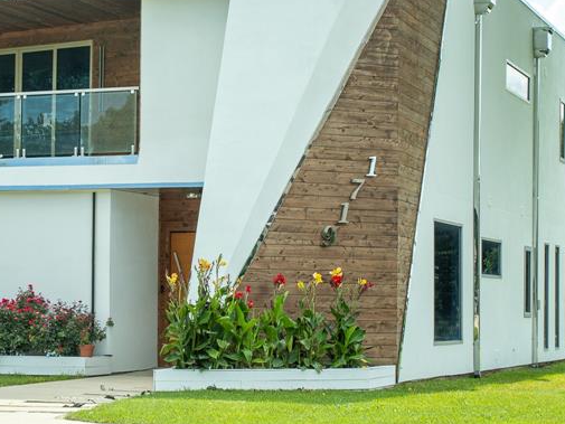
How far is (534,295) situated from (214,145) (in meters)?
9.89

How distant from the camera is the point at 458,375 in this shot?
2151cm

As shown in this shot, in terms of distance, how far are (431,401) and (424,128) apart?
18.4ft

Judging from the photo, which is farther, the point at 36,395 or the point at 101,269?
the point at 101,269

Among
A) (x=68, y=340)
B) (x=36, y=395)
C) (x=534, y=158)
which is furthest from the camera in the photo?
(x=534, y=158)

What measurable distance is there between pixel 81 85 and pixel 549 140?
34.2 ft

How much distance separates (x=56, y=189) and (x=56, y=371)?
9.70 ft

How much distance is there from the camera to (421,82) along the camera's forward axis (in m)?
19.8

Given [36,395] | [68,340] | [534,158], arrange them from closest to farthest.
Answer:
[36,395]
[68,340]
[534,158]

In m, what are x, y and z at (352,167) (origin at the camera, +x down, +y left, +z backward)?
(-0.65, -1.02, -18.60)

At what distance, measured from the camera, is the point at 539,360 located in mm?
26943

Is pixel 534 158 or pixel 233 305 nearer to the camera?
pixel 233 305

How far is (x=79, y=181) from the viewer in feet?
67.3

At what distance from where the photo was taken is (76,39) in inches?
911

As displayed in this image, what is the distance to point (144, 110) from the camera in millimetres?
20503

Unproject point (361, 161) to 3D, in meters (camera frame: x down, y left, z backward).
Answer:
(-0.73, -1.15, -18.62)

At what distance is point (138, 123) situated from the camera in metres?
20.8

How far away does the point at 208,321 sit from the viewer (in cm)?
1741

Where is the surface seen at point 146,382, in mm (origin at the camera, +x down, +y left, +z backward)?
(2499, 2006, -18788)

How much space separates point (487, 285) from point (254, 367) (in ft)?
22.6

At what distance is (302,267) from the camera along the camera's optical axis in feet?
60.4

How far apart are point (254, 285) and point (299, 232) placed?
101 cm

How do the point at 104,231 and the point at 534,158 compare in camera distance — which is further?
the point at 534,158
